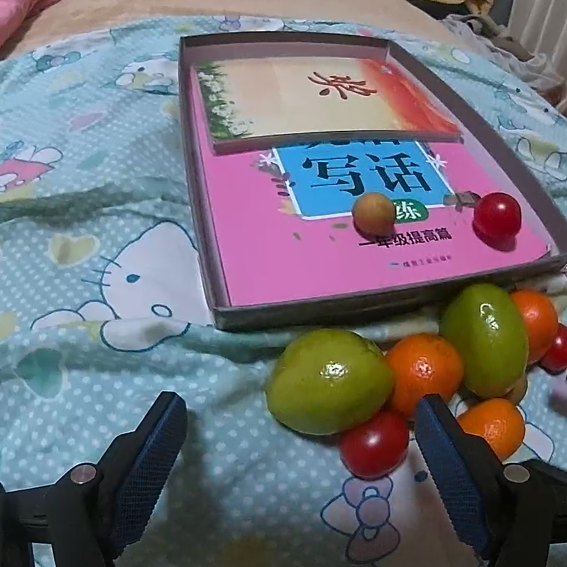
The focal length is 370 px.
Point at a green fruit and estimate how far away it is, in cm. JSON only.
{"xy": [330, 388], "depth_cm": 13.0}
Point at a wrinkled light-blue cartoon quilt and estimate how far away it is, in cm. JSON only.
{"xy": [42, 262], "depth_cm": 16.6}
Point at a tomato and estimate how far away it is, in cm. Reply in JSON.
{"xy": [375, 442], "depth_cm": 13.9}
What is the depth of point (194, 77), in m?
0.266
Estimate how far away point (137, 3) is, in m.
0.408
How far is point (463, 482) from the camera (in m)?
0.076
